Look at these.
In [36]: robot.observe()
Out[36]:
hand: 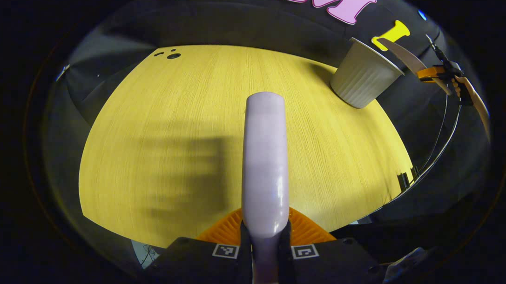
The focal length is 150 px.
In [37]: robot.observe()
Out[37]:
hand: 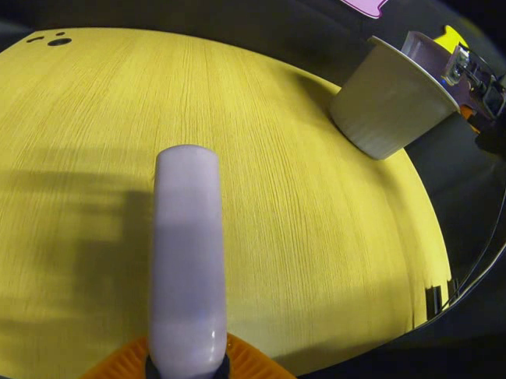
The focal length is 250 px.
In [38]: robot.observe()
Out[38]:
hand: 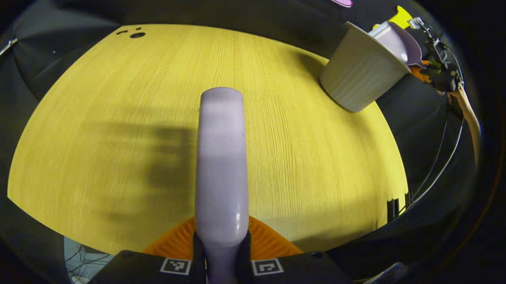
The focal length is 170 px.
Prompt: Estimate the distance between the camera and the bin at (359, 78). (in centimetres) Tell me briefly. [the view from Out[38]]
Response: Roughly 32.7 centimetres.

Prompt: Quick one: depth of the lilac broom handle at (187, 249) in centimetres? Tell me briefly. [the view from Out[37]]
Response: Somewhere near 11.0 centimetres.

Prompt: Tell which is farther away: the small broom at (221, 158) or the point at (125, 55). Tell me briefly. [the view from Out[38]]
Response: The point at (125, 55), I'd say.

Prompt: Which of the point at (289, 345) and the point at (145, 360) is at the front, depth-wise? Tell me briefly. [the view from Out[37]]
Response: The point at (145, 360).

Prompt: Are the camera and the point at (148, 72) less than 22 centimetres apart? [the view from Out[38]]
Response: no

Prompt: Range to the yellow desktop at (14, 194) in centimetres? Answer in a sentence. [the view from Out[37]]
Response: That's 16.0 centimetres.

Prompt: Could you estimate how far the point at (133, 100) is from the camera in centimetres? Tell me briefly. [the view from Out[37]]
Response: Maybe 29.1 centimetres.

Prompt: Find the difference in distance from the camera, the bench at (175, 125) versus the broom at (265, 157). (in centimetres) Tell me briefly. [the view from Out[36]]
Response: 16.4 centimetres, approximately.

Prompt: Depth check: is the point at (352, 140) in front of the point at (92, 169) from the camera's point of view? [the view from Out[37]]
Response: no

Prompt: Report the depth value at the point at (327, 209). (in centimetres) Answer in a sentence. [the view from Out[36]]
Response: Its depth is about 23.9 centimetres.

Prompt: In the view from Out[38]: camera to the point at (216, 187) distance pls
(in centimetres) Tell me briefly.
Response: Depth: 10.3 centimetres.

